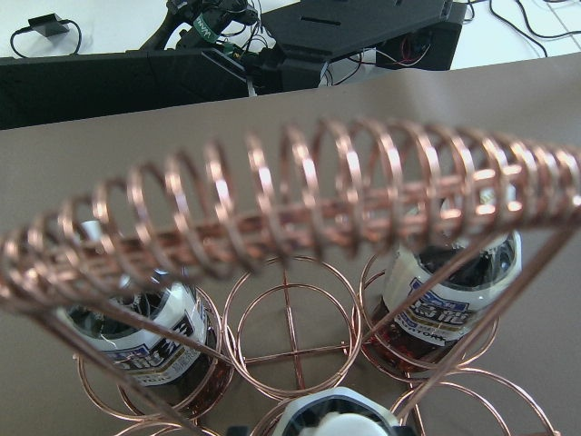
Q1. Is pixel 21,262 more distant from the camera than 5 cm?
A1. yes

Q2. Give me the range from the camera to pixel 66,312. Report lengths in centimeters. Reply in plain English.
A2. Measured from the camera, pixel 66,312 is 19.9 cm away.

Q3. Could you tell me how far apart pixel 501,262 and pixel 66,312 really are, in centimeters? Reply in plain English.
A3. Straight-line distance, pixel 501,262 to pixel 66,312: 20.8 cm.

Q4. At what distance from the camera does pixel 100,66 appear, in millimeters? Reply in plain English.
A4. Along the camera's viewing axis, pixel 100,66 is 494 mm out.

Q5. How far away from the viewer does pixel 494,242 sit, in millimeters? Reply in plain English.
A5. The z-distance from the camera to pixel 494,242 is 198 mm.

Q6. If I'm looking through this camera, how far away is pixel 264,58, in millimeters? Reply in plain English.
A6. Pixel 264,58 has a depth from the camera of 577 mm.

